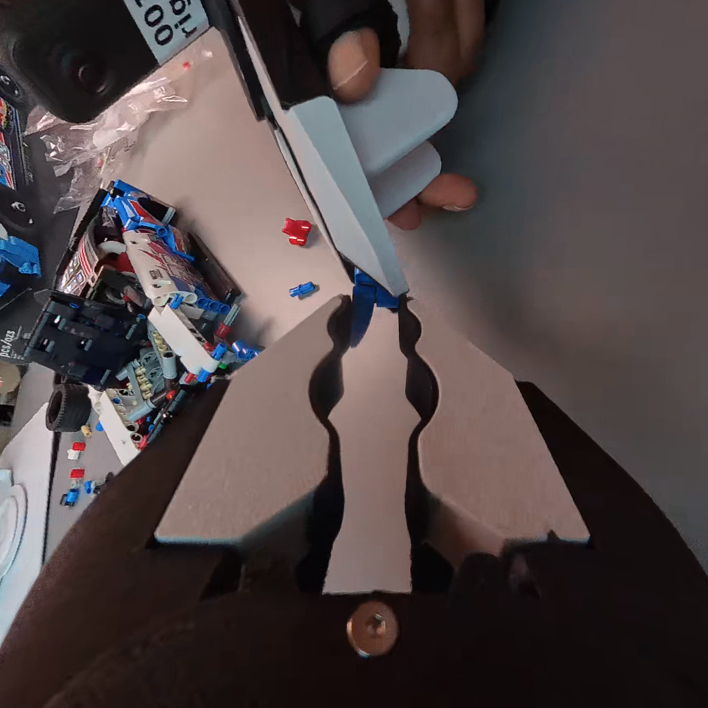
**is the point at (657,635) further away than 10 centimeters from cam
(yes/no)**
no

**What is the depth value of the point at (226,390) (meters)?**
0.094 meters

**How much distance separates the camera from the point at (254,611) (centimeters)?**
5.4 centimeters

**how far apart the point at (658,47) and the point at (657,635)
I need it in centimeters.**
18.7 centimeters

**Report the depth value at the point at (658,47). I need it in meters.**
0.143 meters

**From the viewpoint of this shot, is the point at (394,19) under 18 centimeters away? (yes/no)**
yes

